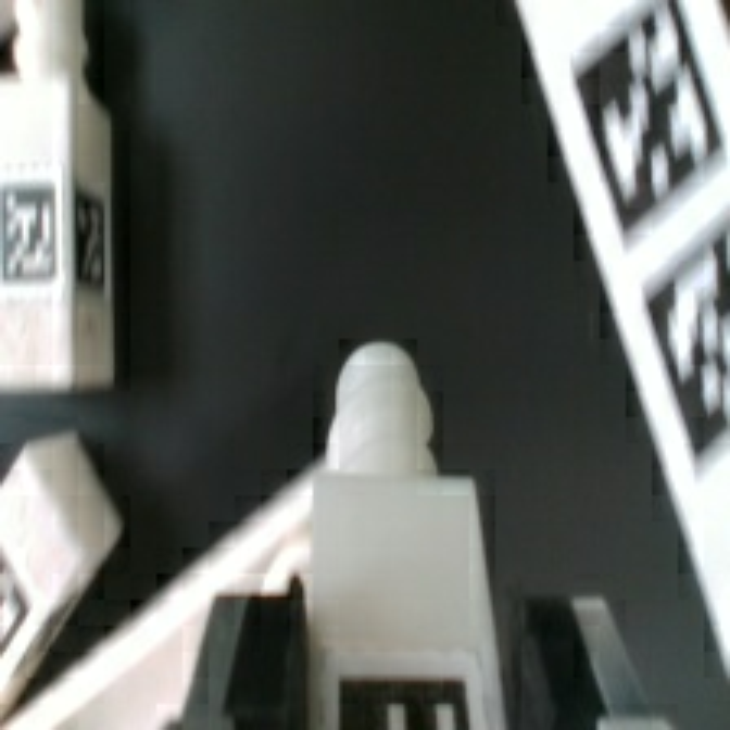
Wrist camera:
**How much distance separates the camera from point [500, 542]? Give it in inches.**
8.1 in

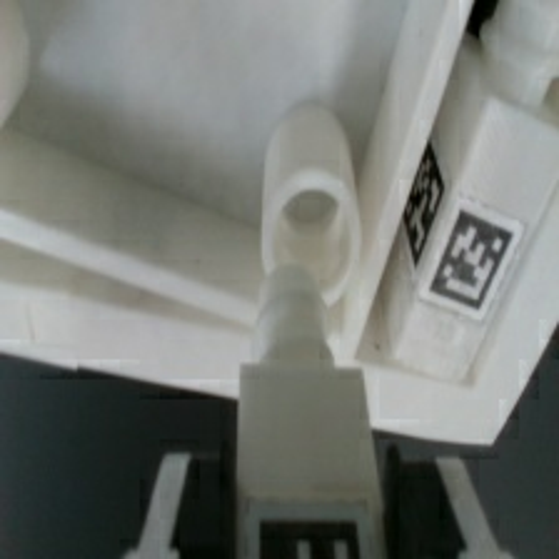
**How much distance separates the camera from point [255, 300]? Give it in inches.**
5.6 in

